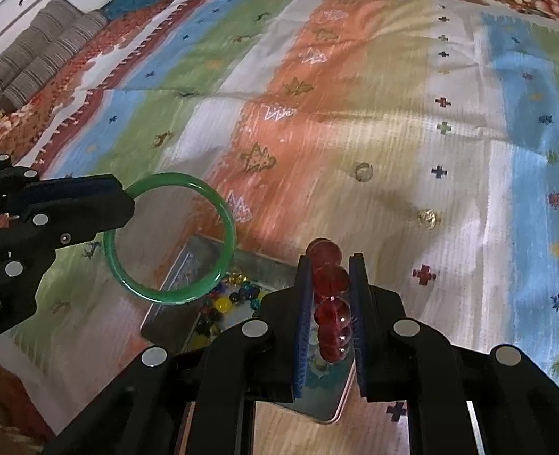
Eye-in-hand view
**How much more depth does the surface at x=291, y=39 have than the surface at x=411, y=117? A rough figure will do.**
13 cm.

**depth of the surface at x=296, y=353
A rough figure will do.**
8 cm.

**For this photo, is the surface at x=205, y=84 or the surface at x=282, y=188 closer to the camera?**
The surface at x=282, y=188.

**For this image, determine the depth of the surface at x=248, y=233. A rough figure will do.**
31 cm.

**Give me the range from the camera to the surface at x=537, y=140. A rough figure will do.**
28 cm.

